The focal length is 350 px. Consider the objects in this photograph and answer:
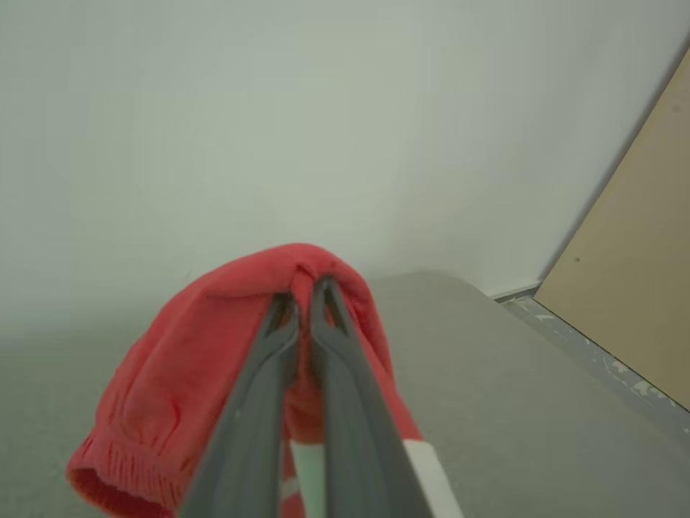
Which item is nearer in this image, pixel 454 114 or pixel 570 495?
pixel 570 495

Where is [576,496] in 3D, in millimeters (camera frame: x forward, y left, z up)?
(360, -234, -240)

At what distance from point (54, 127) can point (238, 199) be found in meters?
0.250

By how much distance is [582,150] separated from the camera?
3.481ft

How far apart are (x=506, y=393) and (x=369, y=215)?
0.396 m

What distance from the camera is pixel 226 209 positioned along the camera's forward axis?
53.4 centimetres

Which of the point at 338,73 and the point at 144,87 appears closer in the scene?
the point at 144,87

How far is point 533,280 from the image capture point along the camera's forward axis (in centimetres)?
132.5

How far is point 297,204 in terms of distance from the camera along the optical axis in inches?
23.97

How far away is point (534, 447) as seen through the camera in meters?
0.395

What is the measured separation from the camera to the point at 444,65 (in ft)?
2.074

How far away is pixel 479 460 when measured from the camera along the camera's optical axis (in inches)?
14.08

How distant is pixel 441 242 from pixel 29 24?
2.723 ft

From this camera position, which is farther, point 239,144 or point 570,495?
point 239,144

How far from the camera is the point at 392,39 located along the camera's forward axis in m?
0.551

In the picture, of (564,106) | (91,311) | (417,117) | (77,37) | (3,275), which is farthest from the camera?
(564,106)

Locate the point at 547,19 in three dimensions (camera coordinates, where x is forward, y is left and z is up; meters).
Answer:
(0.708, -0.381, 0.452)

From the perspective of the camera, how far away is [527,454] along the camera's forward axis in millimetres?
383

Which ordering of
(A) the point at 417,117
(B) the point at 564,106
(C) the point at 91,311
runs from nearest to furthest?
(C) the point at 91,311, (A) the point at 417,117, (B) the point at 564,106

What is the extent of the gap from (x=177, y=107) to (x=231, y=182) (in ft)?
0.416

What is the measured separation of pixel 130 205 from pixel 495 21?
67.3 centimetres

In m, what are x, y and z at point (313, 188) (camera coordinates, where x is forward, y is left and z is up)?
(0.610, 0.056, 0.122)
